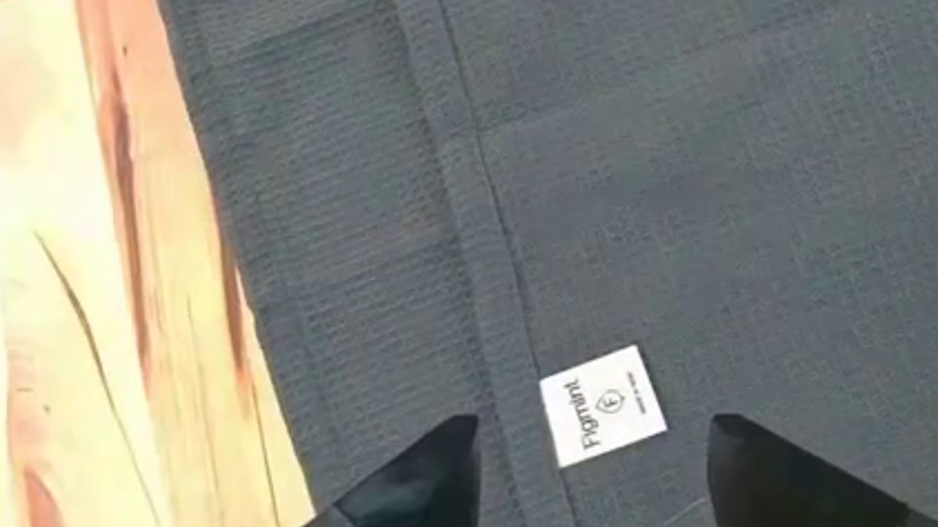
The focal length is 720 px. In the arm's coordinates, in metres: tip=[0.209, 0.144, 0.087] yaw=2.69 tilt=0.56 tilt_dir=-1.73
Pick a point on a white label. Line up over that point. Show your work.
White label: at (605, 405)
Spot straight below the gripper: (635, 445)
Offset right in the picture ≈ -0.008 m
Offset up in the picture ≈ 0.012 m
Picture right, in the arm's axes = (cos(yaw), sin(yaw)) = (cos(2.69), sin(2.69)) = (-0.900, 0.436)
Picture up, in the arm's axes = (-sin(yaw), cos(yaw)) = (-0.436, -0.900)
Move = offset right · picture right + offset up · picture up = -0.008 · (-0.900, 0.436) + 0.012 · (-0.436, -0.900) = (0.002, -0.014) m
Target = tip + move = (0.209, 0.144) + (0.002, -0.014) = (0.211, 0.130) m
Distance to move = √(0.002² + (-0.014)²) = 0.014 m
Lined up already (within 0.02 m)? 0.014 < 0.02, so yes
